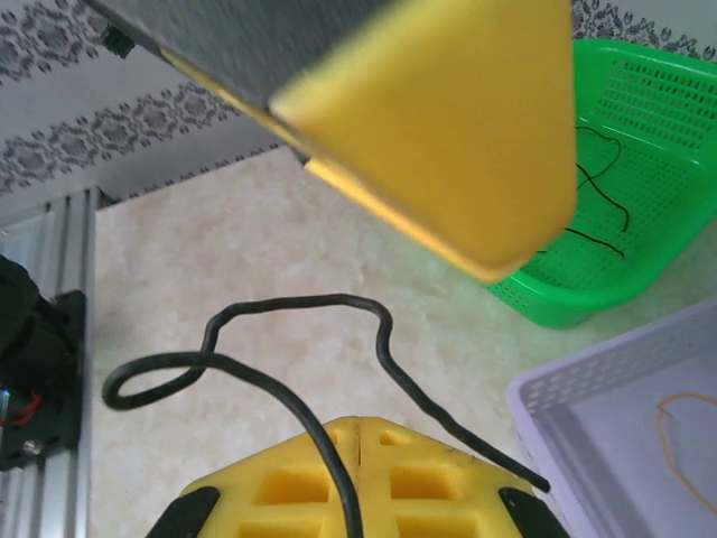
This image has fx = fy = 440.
Q1. The spot at <596, 478> is it farther from camera than the green basket @ <661, 101>?
A1. No

Q2. the depth at the spot at <427, 507>?
A2. Approximately 60 mm.

Q3. what's the real distance the spot at <648, 283> to the spot at <243, 341>
A3. My estimate is 360 mm.

Q4. Straight-line distance, the spot at <381, 265> to the green basket @ <661, 101>?
A4. About 383 mm, straight-line.

